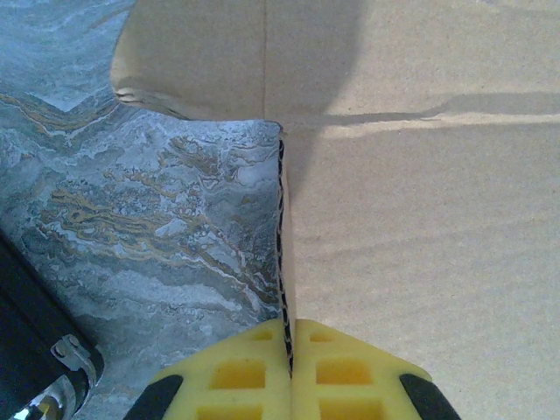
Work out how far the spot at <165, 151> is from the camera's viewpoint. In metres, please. 0.191 metres
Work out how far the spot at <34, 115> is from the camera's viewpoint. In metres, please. 0.179 metres
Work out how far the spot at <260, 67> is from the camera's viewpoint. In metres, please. 0.200 metres
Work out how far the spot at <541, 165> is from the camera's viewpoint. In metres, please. 0.235 metres
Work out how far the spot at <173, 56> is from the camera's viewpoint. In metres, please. 0.194 metres
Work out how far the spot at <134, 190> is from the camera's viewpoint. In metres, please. 0.185 metres
